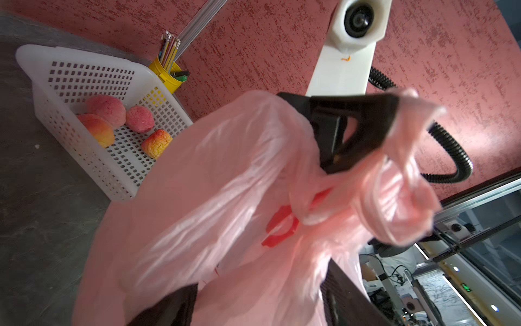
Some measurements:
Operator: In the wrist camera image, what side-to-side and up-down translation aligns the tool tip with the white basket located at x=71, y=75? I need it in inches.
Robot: left: 13.0, up: 2.7
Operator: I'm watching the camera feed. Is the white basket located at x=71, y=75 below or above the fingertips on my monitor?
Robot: above
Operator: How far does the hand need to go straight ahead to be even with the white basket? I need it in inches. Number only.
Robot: 11.5
